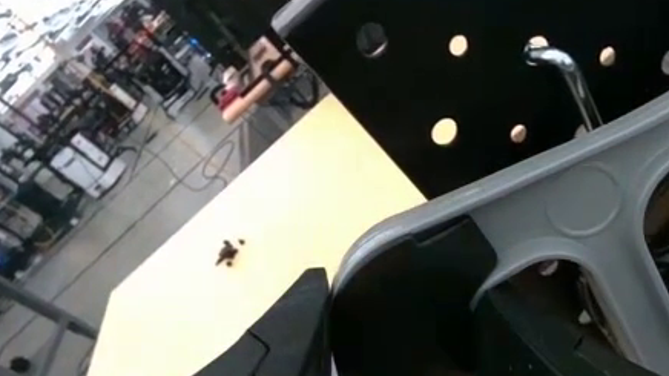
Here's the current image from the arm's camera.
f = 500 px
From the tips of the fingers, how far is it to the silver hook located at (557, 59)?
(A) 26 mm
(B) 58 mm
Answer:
B
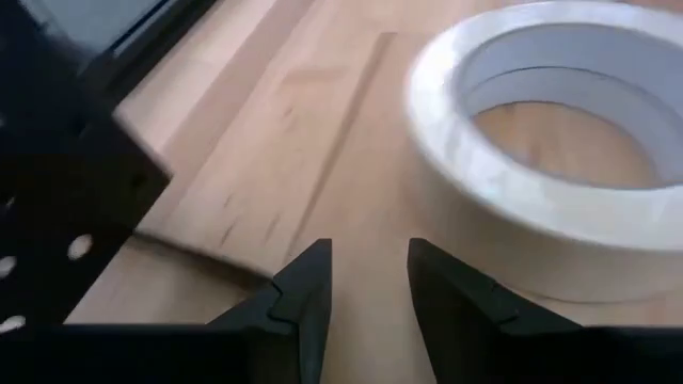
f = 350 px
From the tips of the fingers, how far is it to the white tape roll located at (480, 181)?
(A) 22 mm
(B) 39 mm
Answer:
B
